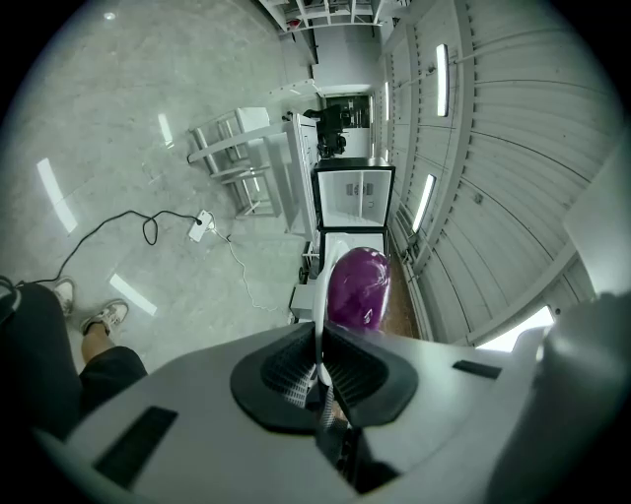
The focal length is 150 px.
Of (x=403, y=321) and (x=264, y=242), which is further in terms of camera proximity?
(x=403, y=321)

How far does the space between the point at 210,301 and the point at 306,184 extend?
1097 millimetres

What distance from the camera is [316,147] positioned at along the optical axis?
99.5 cm

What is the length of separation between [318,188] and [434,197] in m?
2.979

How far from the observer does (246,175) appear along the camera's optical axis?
1016mm

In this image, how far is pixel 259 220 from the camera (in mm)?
1679

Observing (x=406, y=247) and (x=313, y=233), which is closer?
(x=313, y=233)

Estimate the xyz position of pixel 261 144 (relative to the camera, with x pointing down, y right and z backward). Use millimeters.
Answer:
(-656, -331, -774)

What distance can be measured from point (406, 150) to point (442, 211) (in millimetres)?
2246

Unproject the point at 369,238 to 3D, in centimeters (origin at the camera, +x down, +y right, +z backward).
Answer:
(-7.7, 34.8, -93.7)

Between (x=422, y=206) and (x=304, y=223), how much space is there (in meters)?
2.685

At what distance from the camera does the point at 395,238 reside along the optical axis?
4.371 meters

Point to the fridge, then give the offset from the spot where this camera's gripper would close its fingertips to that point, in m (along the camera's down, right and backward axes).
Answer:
(352, 196), offset (-0.464, 0.269, -0.962)

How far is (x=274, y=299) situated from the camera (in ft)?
6.849

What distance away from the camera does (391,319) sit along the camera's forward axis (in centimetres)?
278.9

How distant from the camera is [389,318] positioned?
9.235 ft

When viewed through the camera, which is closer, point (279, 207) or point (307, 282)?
point (279, 207)

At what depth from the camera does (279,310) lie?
2.227 metres
